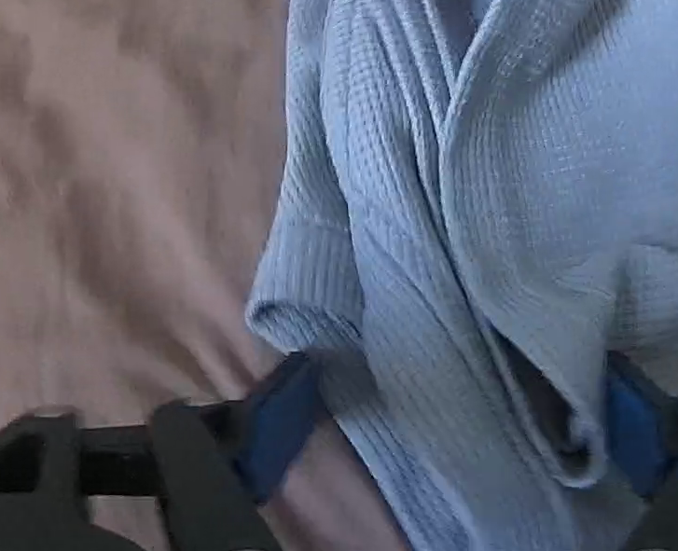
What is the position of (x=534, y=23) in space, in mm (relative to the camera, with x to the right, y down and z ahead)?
(43, -56, 146)

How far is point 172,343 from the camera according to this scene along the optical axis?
0.570 ft

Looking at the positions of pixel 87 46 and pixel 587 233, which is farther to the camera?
pixel 87 46

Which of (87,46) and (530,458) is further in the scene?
(87,46)

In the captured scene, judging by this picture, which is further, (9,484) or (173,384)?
(173,384)

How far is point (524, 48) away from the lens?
146mm

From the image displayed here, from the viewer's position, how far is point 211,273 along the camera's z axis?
0.18 meters

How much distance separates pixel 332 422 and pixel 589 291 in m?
0.06

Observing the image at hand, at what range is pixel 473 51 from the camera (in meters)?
0.14

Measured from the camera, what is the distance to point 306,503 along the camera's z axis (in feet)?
0.53

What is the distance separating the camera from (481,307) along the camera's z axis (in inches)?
5.42

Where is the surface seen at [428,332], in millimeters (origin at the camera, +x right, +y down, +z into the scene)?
(18, 12, 143)

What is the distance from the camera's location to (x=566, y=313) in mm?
139

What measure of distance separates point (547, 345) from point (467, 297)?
0.02 m

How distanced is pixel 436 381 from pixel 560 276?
3.4 cm

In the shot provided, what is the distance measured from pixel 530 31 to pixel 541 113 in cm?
1.9

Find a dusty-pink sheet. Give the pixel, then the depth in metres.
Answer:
(18, 94), 0.205 metres

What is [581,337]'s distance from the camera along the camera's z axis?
137 mm
